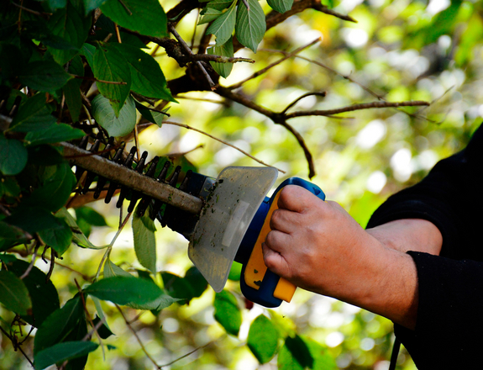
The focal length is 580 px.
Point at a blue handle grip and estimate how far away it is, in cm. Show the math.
Location: (252, 240)
Endpoints: (250, 300), (291, 177)
Apparent size = √((291 − 250)² + (300 − 177)²) = 130 px
Real size ≈ 14.0 cm
Depth = focal length × real size / apparent size = 580 × 14.0 / 130 = 62.5 cm
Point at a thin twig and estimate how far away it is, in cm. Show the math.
Location: (355, 108)
Endpoints: (286, 115), (426, 102)
Apparent size = √((426 − 286)² + (115 − 102)²) = 141 px
Real size ≈ 18.8 cm
Depth = focal length × real size / apparent size = 580 × 18.8 / 141 = 77.3 cm
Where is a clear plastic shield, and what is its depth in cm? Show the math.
Location: (228, 219)
Endpoints: (202, 274), (252, 167)
Apparent size = √((252 − 202)² + (274 − 167)²) = 118 px
Real size ≈ 12.4 cm
Depth = focal length × real size / apparent size = 580 × 12.4 / 118 = 60.9 cm
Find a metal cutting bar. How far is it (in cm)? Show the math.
Location: (132, 179)
Endpoints: (61, 145), (201, 209)
Apparent size = √((201 − 61)² + (209 − 145)²) = 154 px
Real size ≈ 15.1 cm
Depth = focal length × real size / apparent size = 580 × 15.1 / 154 = 56.9 cm
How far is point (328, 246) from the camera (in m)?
0.59
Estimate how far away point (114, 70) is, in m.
0.48
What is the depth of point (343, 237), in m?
0.59
